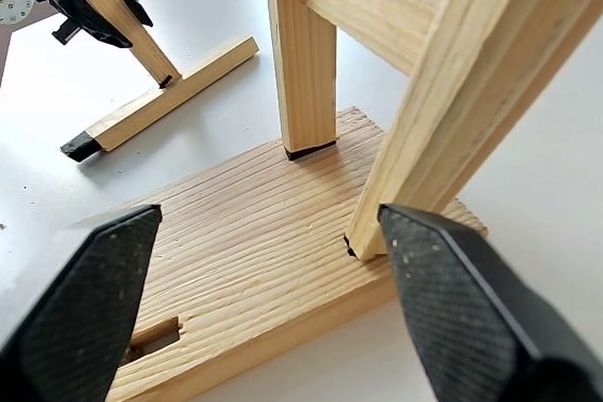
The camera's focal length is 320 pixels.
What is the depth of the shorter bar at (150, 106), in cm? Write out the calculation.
Physical size ≈ 22.6 cm
Edges: (71, 157), (254, 40)
Size in the image = √((254 - 71)² + (157 - 40)²) = 217 px
Depth = focal length × physical size / size in the image = 320 × 22.6 / 217 = 33.3 cm
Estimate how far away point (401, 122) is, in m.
0.104
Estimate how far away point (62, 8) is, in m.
0.301
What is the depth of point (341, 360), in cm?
16.1
